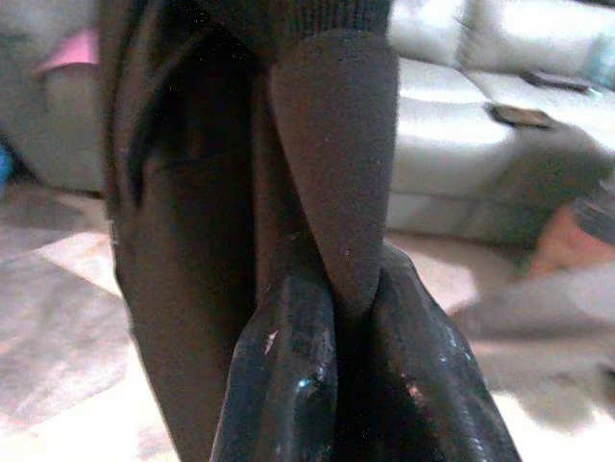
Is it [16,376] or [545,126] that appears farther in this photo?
[545,126]

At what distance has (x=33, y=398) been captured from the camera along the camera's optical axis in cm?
74.5

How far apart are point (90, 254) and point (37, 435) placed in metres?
0.403

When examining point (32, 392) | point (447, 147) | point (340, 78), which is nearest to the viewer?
point (340, 78)

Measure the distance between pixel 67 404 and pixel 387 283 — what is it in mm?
897

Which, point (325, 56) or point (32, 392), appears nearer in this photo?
point (325, 56)

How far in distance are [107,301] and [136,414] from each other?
266mm

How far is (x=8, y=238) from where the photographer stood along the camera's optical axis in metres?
0.947

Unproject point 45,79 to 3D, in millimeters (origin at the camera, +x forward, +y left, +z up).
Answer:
(819, 558, 319)

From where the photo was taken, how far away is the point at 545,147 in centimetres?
94.3

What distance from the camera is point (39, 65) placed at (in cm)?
81.3

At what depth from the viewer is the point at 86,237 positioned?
0.987 m

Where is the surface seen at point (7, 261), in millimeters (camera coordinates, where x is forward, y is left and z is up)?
(907, 708, -72)

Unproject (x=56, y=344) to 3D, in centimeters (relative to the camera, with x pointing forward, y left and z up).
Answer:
(81.3, 53.2, -23.8)

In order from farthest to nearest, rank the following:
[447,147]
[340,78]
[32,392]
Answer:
[447,147]
[32,392]
[340,78]

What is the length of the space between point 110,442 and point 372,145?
86.4 cm

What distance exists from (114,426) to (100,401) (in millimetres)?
59

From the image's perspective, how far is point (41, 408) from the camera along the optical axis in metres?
0.737

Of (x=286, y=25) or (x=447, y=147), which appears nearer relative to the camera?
(x=286, y=25)

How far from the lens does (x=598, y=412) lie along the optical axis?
874 millimetres

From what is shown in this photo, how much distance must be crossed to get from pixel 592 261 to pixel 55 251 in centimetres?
122.0

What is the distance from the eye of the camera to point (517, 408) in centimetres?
85.8

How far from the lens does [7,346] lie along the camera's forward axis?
796 mm
